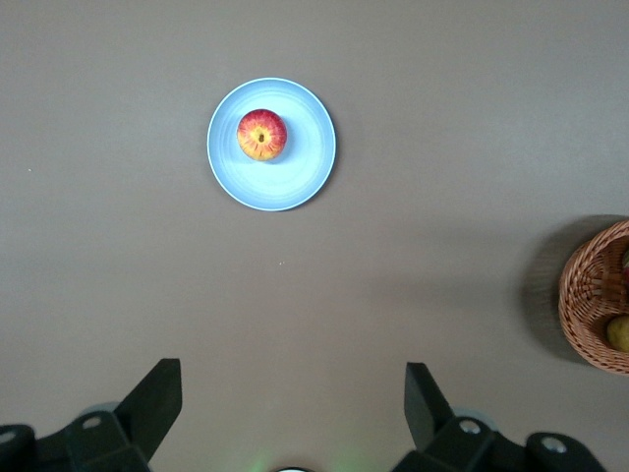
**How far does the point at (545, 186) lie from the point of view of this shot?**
59 cm

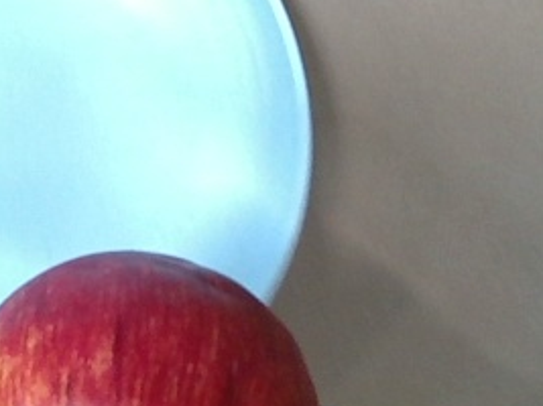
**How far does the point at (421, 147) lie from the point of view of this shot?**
25 cm

